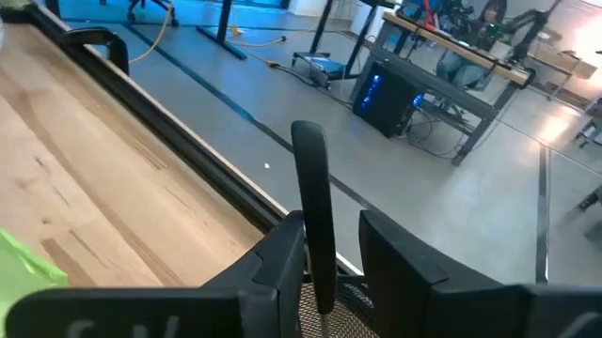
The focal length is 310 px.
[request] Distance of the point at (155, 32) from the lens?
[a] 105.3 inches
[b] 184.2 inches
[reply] a
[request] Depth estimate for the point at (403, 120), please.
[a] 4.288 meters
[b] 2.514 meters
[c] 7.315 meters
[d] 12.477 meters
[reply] b
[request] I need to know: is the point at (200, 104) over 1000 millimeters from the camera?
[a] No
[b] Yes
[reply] b
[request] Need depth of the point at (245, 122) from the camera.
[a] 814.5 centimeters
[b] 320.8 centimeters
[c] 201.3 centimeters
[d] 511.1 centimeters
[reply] c
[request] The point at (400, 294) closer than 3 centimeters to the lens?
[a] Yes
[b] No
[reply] b
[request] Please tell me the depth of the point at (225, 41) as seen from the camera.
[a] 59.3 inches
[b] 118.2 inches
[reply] b
